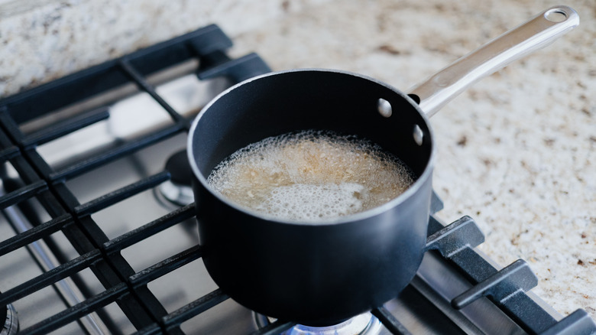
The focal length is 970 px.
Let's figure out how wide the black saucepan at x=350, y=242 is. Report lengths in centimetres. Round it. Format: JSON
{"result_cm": 17}
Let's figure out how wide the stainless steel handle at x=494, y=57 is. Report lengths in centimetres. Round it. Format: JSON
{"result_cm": 2}
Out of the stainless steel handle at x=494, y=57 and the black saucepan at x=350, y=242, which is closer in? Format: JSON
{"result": "black saucepan"}
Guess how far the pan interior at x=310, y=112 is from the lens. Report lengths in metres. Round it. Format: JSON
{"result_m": 0.74}
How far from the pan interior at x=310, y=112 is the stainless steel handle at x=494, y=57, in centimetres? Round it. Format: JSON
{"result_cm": 15}
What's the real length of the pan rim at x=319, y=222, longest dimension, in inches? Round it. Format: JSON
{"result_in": 6}
